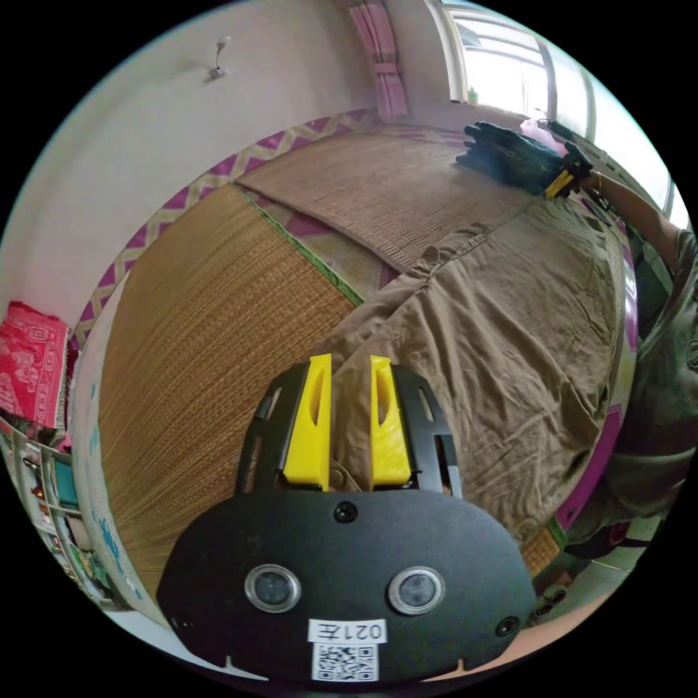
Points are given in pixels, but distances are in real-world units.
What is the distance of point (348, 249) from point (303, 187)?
47.5 cm

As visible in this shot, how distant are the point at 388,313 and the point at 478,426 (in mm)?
177

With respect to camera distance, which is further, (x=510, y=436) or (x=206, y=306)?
(x=206, y=306)

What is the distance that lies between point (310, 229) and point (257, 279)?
0.193m

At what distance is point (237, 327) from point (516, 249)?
0.563m

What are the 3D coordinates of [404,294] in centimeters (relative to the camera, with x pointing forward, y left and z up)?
(26.9, -7.1, 8.4)

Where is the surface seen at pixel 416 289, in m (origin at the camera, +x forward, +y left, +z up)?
(0.270, -0.089, 0.091)

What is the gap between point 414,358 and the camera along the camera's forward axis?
0.232m

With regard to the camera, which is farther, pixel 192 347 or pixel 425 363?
pixel 192 347

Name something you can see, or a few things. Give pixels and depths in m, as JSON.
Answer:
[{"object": "light brown pants", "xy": [509, 320], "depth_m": 0.243}, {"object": "broad straw mat", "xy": [203, 320], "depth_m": 0.374}]

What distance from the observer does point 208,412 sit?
0.283 metres

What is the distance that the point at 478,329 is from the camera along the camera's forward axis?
245 mm

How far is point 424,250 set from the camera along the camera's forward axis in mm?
332

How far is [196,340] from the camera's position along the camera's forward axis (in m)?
0.355

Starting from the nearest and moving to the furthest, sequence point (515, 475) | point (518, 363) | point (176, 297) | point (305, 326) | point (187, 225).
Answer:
1. point (515, 475)
2. point (518, 363)
3. point (305, 326)
4. point (176, 297)
5. point (187, 225)

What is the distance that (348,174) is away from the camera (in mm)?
577

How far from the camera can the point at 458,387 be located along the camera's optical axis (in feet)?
0.713

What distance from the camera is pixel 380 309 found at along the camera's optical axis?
0.867 ft
